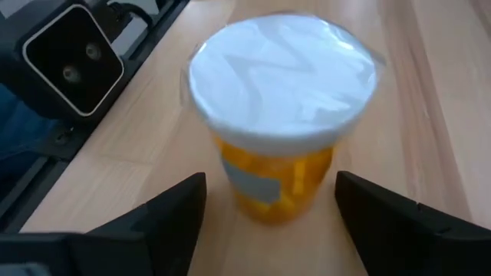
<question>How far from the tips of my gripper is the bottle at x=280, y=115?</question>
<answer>62 millimetres</answer>
